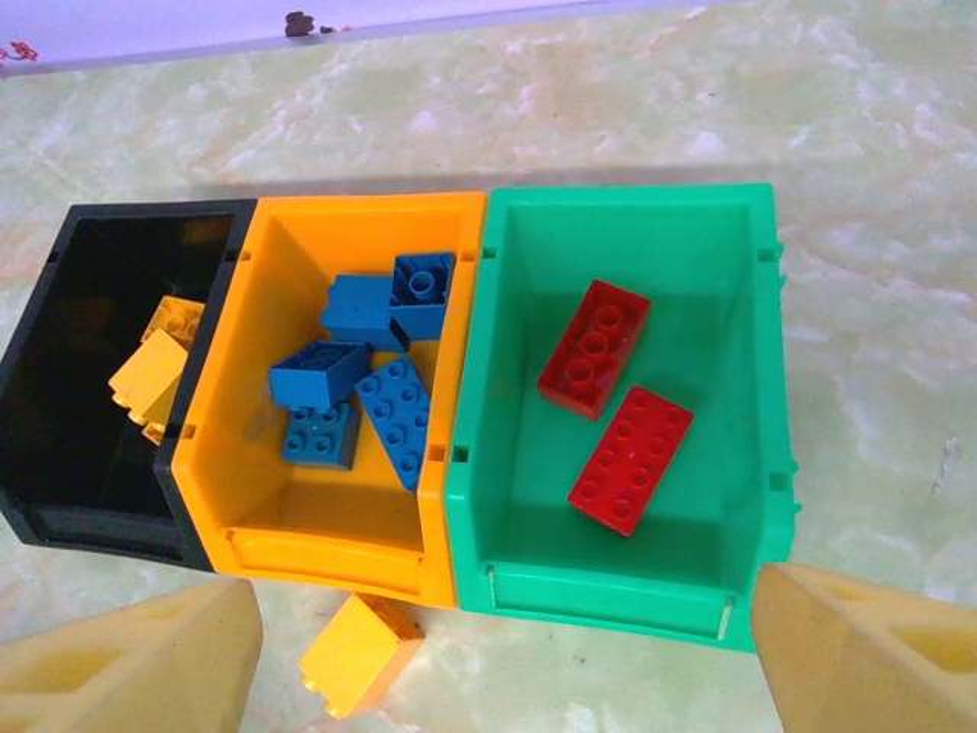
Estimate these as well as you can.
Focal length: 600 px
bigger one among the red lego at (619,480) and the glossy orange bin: the glossy orange bin
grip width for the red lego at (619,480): 3.1 cm
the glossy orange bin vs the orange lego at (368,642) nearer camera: the orange lego
